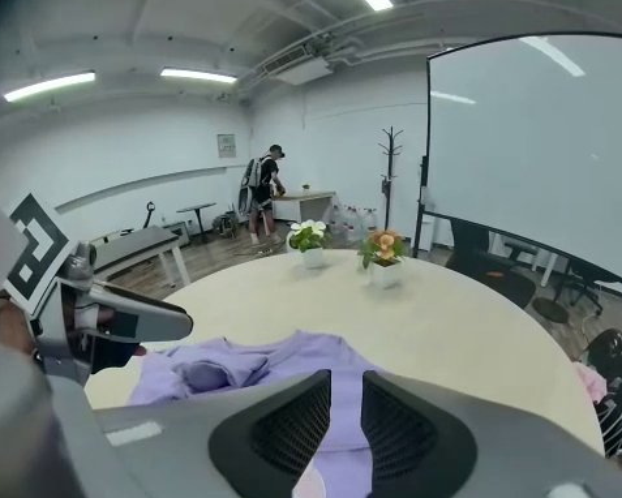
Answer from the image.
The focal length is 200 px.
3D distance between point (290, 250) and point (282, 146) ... 2.82 meters
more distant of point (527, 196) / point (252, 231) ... point (252, 231)
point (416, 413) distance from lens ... 0.05 meters
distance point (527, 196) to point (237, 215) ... 5.21 meters
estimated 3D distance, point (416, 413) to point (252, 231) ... 3.26 meters
